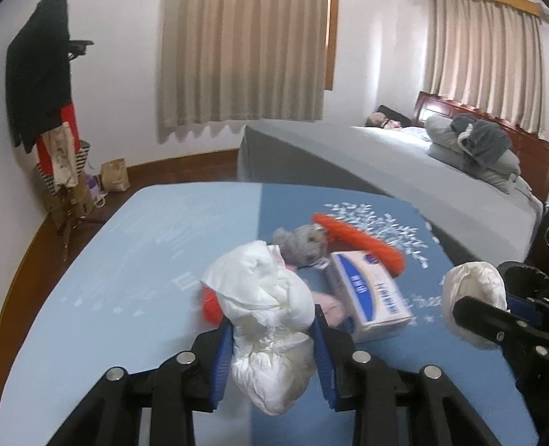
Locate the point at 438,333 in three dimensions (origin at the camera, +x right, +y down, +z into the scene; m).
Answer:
(0.181, 0.115, 0.200)

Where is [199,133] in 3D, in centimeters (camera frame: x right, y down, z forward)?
(-63.6, -78.3, 193.9)

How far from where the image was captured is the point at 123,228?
1.111 feet

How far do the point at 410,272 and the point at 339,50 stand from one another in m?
2.71

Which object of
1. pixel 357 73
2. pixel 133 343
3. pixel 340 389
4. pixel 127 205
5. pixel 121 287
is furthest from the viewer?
pixel 357 73

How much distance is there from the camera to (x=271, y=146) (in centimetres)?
137.7

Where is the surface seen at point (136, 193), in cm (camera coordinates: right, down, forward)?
(-29.0, -6.8, 45.1)

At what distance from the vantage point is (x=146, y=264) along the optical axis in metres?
0.27

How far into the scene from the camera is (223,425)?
127 millimetres

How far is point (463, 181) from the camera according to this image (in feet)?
3.14

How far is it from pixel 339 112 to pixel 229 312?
2.82m

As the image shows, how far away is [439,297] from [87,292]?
0.44 metres

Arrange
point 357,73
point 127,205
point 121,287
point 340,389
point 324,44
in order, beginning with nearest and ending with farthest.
1. point 340,389
2. point 121,287
3. point 127,205
4. point 324,44
5. point 357,73

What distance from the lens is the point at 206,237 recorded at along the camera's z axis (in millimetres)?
328

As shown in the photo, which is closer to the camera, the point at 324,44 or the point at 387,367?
the point at 387,367

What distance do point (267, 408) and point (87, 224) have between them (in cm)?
165.7

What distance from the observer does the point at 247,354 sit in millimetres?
93

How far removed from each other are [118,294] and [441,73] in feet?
10.22

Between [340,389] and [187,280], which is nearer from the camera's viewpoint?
[340,389]

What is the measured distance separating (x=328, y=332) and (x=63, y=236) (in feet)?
5.04

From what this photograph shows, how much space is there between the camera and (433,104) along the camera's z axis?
2082mm

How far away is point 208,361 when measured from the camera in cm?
7.1
